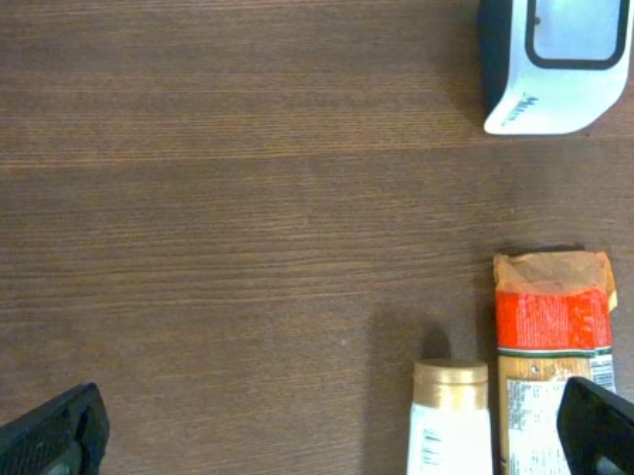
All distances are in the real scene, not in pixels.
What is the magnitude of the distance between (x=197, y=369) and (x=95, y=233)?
0.118 m

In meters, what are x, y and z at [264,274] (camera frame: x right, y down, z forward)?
(-0.037, 0.026, 0.331)

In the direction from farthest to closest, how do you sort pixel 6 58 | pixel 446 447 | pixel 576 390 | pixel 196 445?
pixel 6 58, pixel 196 445, pixel 446 447, pixel 576 390

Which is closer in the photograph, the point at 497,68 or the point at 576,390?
the point at 576,390

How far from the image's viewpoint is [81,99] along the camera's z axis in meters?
0.339

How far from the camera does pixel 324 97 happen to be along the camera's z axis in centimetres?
35.6

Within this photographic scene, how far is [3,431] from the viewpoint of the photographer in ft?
0.250

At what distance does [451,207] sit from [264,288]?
0.507 ft

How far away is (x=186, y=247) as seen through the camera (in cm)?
32.9

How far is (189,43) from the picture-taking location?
1.157 feet

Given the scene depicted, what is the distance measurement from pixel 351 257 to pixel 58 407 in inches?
10.40

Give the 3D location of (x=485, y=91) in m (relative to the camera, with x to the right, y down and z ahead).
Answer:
(0.133, -0.115, 0.358)

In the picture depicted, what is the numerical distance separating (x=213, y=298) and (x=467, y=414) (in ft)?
0.610

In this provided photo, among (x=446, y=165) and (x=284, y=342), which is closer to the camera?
(x=284, y=342)

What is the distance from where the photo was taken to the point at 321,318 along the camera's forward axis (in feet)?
1.082

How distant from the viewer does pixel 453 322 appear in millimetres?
337

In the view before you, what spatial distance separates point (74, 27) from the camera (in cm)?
34.6

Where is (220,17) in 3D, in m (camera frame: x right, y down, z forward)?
(-0.074, -0.169, 0.358)

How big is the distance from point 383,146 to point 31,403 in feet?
0.988

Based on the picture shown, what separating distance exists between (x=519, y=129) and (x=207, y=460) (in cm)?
33.2

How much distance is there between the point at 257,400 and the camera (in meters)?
0.317

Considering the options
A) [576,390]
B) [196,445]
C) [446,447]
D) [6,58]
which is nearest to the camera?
[576,390]

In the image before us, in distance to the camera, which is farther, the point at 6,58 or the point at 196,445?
the point at 6,58
